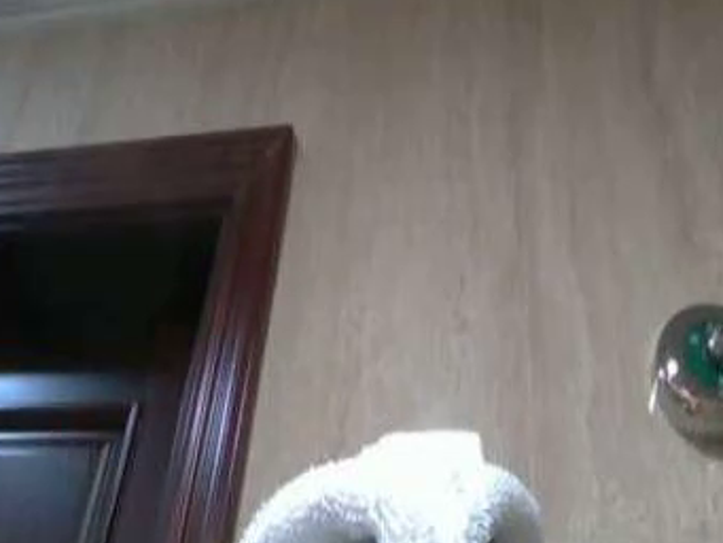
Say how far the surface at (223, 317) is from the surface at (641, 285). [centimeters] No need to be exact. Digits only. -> 40
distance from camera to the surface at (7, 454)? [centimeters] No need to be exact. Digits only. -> 79
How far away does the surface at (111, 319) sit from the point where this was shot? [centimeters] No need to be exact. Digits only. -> 82
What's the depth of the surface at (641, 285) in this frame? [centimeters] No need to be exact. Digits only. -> 63
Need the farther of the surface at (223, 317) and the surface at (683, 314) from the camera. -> surface at (223, 317)
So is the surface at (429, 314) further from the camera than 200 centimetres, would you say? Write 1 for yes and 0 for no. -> 0
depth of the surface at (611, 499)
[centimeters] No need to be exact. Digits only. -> 54
